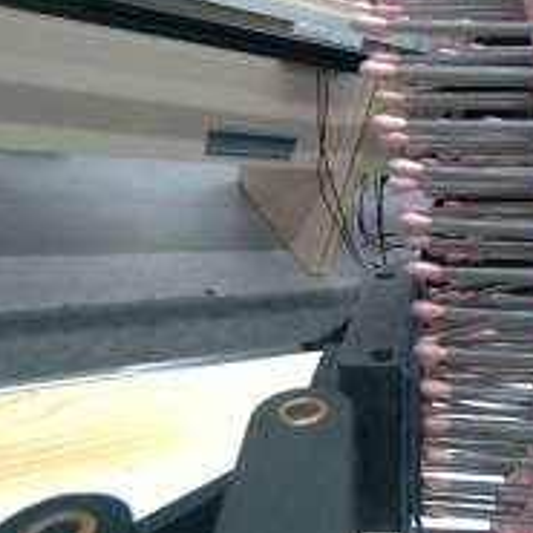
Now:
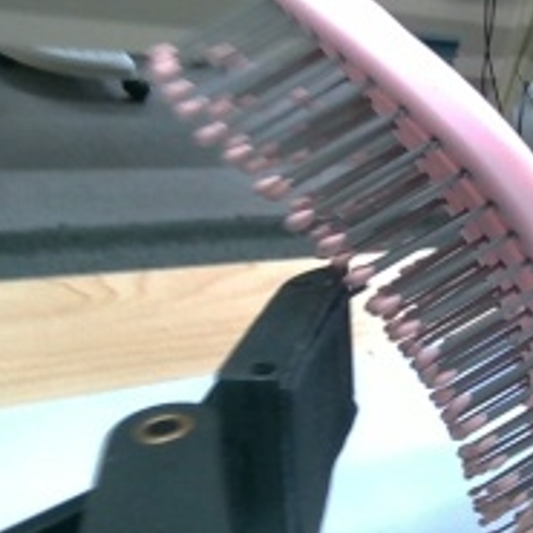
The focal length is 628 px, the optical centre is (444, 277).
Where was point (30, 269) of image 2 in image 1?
out of view
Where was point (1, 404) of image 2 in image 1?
out of view
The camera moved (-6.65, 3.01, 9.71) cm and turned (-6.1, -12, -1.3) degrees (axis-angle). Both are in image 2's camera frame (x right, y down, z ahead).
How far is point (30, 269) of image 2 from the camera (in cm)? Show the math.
Same point in image 1: out of view, so can't triangulate
Estimated depth ≈ 113.1 cm
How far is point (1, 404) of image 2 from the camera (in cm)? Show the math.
Same point in image 1: out of view, so can't triangulate
Estimated depth ≈ 23.9 cm
